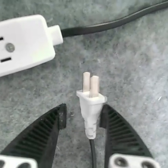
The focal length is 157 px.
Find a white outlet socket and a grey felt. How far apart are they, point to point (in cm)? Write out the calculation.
White outlet socket: at (10, 46), depth ~ 9.3 cm
Grey felt: at (146, 70), depth ~ 13.3 cm
Offset in the image plane ~ 9.8 cm
Depth offset = 13.3 - 9.3 = 4.0 cm
Total distance = sqrt(offset in the image plane**2 + depth offset**2) = sqrt(9.8**2 + 4.0**2) = 10.6 cm
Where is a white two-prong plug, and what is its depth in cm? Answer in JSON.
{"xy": [91, 101], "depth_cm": 11.5}
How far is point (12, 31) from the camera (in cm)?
9.2
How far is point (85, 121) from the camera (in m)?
0.124
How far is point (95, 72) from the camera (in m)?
0.125
